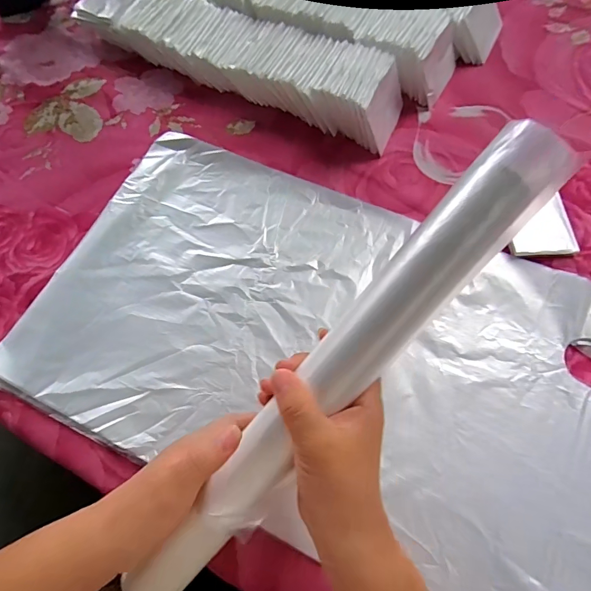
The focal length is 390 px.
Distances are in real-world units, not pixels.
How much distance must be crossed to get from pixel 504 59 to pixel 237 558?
606 millimetres

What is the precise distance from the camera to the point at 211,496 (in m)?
0.25

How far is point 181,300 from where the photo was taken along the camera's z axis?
375 mm

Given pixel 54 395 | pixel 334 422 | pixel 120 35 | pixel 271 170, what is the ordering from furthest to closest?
pixel 120 35 → pixel 271 170 → pixel 54 395 → pixel 334 422

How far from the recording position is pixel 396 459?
1.056 ft

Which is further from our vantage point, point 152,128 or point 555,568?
point 152,128

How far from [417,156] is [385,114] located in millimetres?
58

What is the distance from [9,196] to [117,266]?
162 millimetres

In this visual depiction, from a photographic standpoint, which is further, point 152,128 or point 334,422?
point 152,128

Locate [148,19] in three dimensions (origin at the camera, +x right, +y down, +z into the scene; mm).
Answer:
(-180, -335, 466)

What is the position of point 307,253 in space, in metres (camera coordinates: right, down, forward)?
(0.012, -0.042, 0.389)

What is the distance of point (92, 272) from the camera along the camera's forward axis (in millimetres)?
385

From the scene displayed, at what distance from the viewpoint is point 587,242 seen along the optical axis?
0.39 metres

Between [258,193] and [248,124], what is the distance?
0.346ft

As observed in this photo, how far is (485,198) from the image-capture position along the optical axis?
22.6 cm

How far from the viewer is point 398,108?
45.0 cm

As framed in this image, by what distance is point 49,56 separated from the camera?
497 mm

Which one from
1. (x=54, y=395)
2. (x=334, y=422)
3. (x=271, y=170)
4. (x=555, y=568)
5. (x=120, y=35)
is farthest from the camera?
(x=120, y=35)

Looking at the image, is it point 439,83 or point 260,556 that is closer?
point 260,556

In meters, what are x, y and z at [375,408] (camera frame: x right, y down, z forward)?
(0.051, 0.072, 0.253)

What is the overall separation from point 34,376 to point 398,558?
0.32 m

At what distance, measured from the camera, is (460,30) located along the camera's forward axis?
46.1 cm

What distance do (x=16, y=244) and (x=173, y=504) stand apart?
1.100ft
